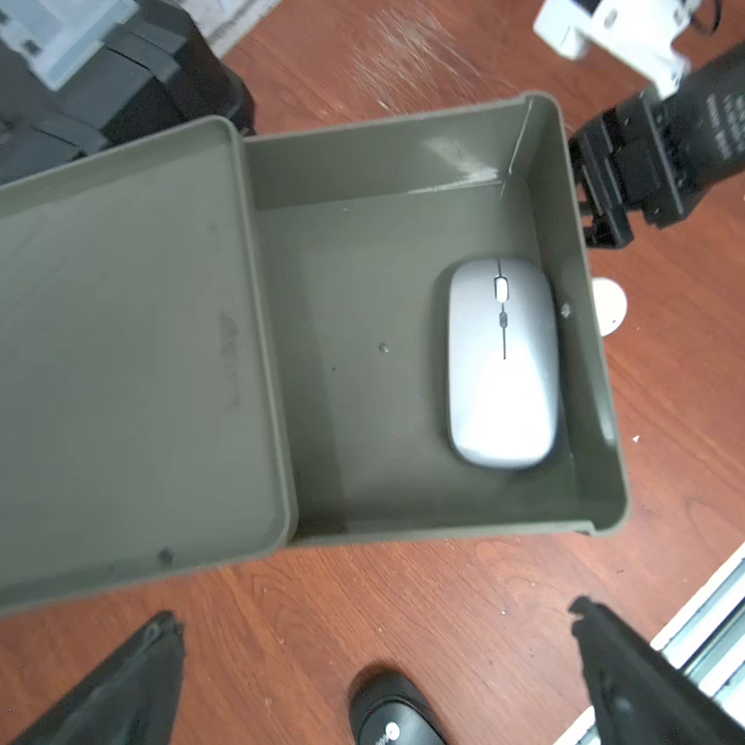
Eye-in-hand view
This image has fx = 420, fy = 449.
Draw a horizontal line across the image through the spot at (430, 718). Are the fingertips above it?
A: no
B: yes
B
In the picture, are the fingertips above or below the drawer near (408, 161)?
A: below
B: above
A
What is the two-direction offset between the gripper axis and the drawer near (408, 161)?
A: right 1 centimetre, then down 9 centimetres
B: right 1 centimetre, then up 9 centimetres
B
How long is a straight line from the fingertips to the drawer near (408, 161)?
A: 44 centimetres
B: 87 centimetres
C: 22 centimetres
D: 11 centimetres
C
